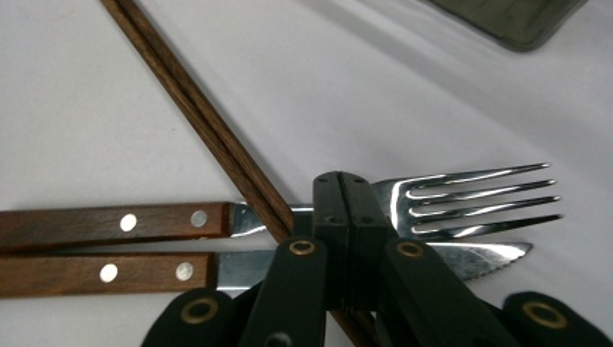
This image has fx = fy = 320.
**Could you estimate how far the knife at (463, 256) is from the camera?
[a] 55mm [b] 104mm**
b

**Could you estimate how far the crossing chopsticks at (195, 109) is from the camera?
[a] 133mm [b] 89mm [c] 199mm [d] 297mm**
a

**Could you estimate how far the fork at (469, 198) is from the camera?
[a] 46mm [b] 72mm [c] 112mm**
c

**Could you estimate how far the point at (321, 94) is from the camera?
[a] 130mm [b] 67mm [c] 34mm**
a

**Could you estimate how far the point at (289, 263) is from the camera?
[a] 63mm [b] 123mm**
a

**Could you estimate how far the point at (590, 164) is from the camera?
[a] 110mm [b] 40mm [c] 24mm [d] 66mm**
a

